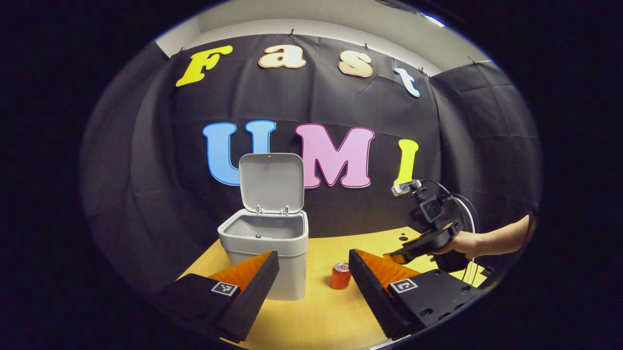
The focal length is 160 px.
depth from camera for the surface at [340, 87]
It's 23.2in away.

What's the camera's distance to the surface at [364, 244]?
Its depth is about 26.9in.

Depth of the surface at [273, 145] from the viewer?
That's 24.2in.

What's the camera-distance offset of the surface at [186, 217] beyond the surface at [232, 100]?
Just about 3.6in.

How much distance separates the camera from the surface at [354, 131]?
The camera is 24.9in from the surface at [354, 131].

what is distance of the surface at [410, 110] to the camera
Its depth is about 25.1in.

